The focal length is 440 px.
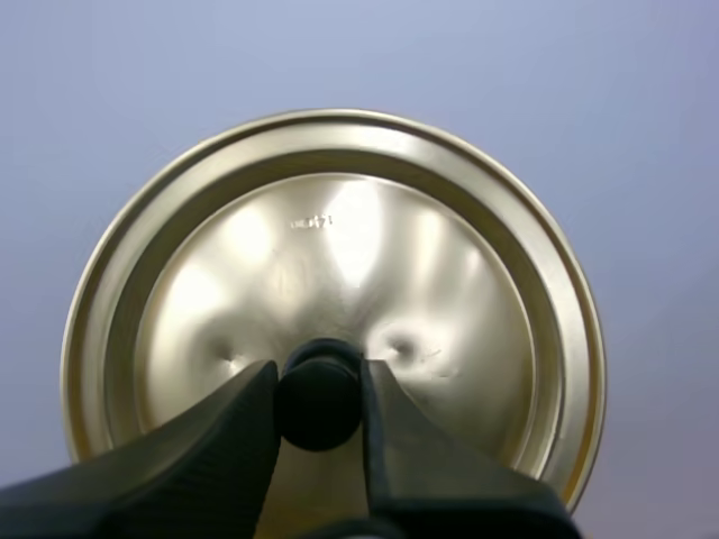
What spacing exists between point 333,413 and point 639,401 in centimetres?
24.6

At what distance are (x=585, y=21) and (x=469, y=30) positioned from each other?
2.84 inches

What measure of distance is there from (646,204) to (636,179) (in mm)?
18

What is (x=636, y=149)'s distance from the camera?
27.9cm

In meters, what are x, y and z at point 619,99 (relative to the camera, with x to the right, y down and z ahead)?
(0.160, -0.108, 0.275)

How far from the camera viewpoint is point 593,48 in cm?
26.9

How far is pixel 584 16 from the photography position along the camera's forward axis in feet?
0.884

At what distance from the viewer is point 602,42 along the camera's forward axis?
10.59 inches

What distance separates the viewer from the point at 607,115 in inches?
10.88

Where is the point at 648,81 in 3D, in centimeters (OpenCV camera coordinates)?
(17.9, -12.0, 27.6)

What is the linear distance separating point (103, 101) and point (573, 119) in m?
0.293

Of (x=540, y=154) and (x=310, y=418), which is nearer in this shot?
(x=310, y=418)

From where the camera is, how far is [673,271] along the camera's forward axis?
279 millimetres

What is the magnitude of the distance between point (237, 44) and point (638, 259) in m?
0.288

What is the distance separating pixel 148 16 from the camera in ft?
0.887

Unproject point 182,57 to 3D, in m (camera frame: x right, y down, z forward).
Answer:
(-0.115, -0.131, 0.269)

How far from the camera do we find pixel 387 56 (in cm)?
27.2

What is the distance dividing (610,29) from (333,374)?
283 millimetres

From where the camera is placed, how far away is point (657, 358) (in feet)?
0.911

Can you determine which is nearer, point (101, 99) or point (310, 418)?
point (310, 418)

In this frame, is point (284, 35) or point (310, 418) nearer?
point (310, 418)
